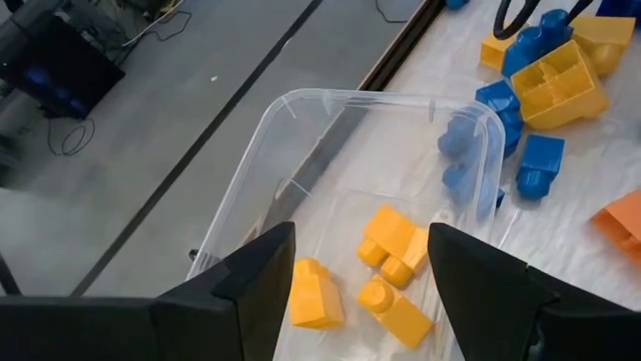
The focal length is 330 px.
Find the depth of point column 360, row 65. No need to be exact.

Estimated at 67 inches.

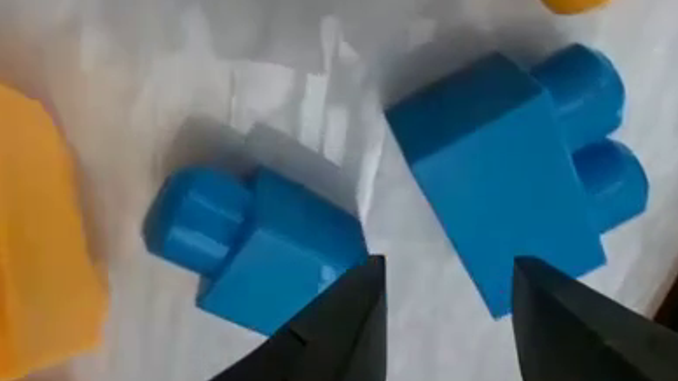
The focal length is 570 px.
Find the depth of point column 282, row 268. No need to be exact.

Estimated at 6 inches.

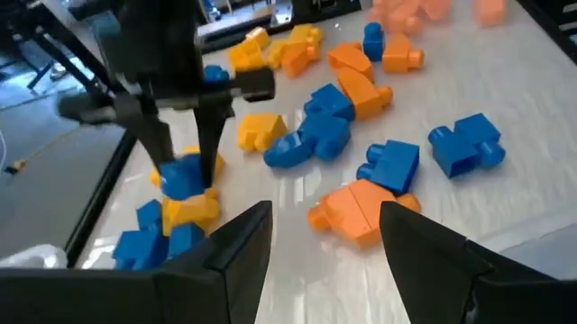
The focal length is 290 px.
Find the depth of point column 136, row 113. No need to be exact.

Estimated at 10 inches.

